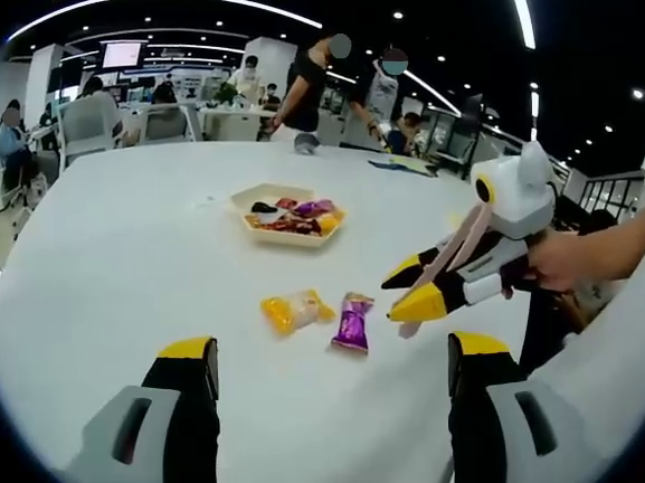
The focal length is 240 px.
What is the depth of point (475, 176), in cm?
18.2
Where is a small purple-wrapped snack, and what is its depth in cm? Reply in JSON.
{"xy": [350, 335], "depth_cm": 23.1}
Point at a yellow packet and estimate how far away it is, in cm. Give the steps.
Location: (297, 310)
Edges: (292, 294), (303, 325)
Span in pixels = sqrt((303 - 292)^2 + (325 - 294)^2) = 33 px
True span ≈ 3.6 cm
Depth = focal length * true span / span in pixels = 240 * 3.6 / 33 = 26.2 cm
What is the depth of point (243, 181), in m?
0.562
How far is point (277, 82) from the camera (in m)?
4.529
